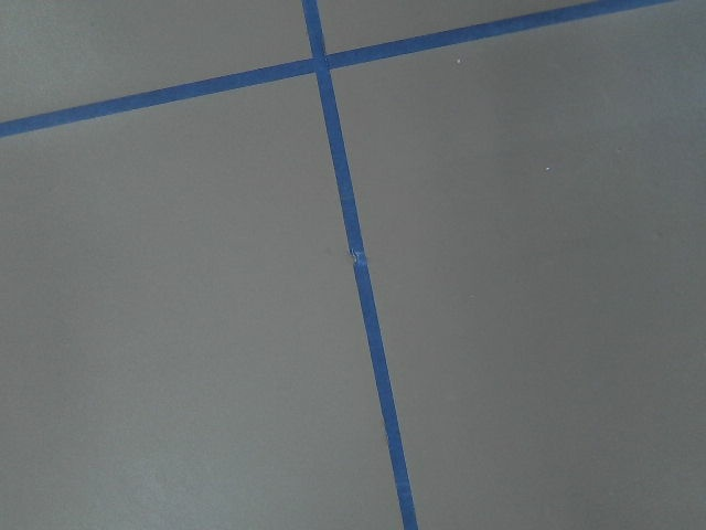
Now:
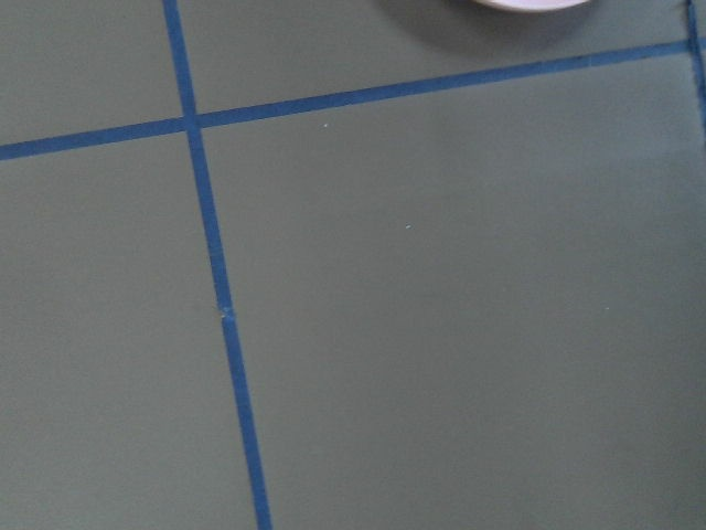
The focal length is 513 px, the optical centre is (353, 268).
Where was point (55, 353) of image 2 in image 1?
[198, 295]
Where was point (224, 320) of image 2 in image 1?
[356, 265]
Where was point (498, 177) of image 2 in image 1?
[647, 111]
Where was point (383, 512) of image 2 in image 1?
[514, 461]
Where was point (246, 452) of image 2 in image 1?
[377, 395]
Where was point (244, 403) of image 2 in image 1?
[375, 347]
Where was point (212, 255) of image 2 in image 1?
[343, 200]
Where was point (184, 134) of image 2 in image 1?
[314, 75]
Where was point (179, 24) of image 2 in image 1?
out of view
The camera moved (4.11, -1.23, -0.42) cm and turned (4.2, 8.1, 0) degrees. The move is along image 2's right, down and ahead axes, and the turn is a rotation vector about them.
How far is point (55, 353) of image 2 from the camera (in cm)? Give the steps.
Match in image 1: (198, 295)
Lens distortion: small
Corrected for the turn = (198, 295) rotated by (-4.2, -8.1, 0) degrees = (113, 336)
Disparity in x = 113 - 55 = 58 px
Pixels from centre = 113 - 353 = -240 px
Depth = (focal length · move right - pixels from centre · move ahead) / disparity = (513 · 4.11 - (-240) · (-0.42)) / 58 = (2108.43 - 100.8) / 58 = 2007.63 / 58 = 34.6 cm
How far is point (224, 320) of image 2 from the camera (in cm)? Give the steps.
Match in image 1: (356, 265)
Lens distortion: small
Corrected for the turn = (356, 265) rotated by (-4.2, -8.1, 0) degrees = (283, 303)
Disparity in x = 283 - 224 = 59 px
Pixels from centre = 283 - 353 = -70 px
Depth = (focal length · move right - pixels from centre · move ahead) / disparity = (513 · 4.11 - (-70) · (-0.42)) / 59 = (2108.43 - 29.4) / 59 = 2079.03 / 59 = 35.2 cm
